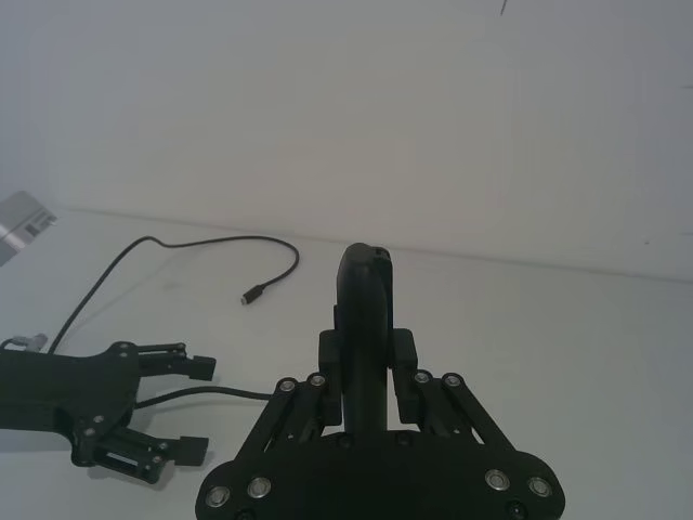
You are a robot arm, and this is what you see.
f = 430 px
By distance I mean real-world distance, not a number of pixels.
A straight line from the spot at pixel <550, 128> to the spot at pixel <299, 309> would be 37 centimeters long.
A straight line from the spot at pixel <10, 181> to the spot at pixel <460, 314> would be 86 centimeters long.
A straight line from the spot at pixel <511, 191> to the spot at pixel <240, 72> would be 40 centimeters long.
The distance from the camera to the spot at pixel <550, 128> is 52 centimeters.
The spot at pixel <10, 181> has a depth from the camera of 80 centimeters.
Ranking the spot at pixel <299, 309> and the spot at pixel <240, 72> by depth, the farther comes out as the spot at pixel <240, 72>.
